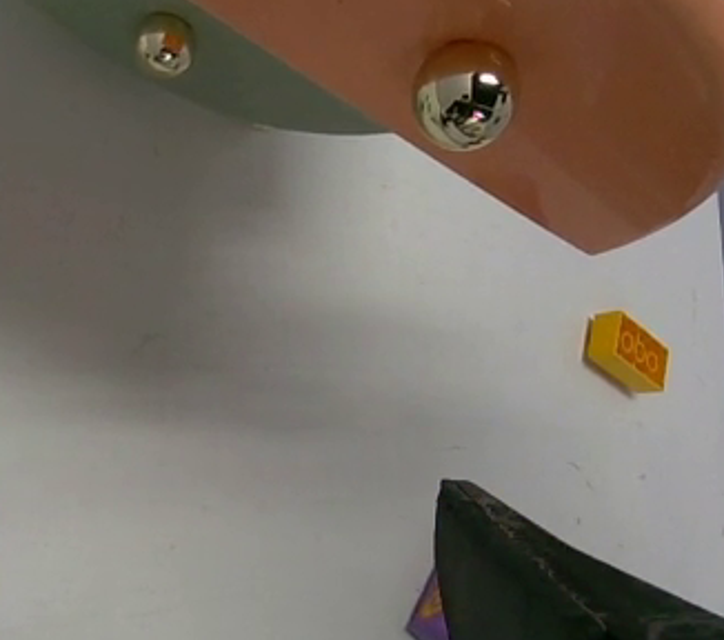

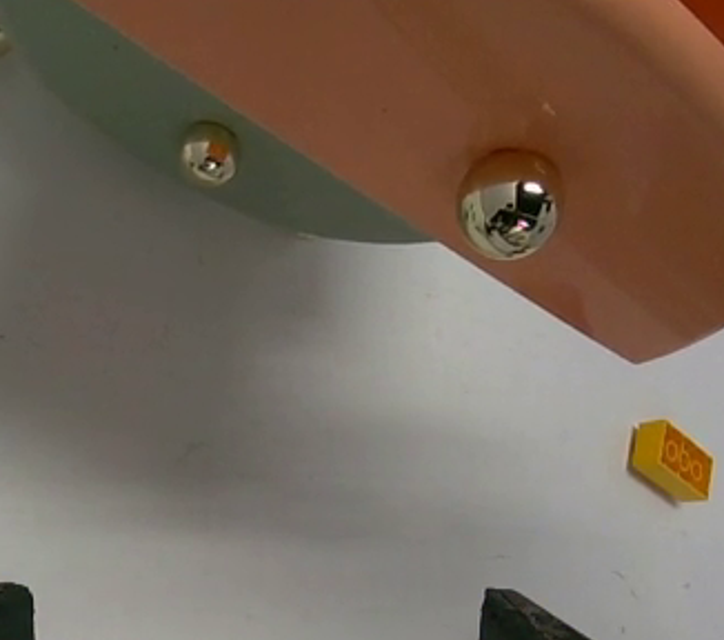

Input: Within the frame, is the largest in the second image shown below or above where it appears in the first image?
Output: below
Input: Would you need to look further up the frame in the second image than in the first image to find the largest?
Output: no
